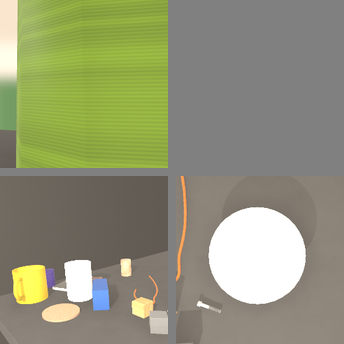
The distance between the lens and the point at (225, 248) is 0.456 metres.
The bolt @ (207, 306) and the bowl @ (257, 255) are 0.104 metres apart.
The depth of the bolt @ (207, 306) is 0.458 metres.
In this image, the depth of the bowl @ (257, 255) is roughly 0.461 metres.
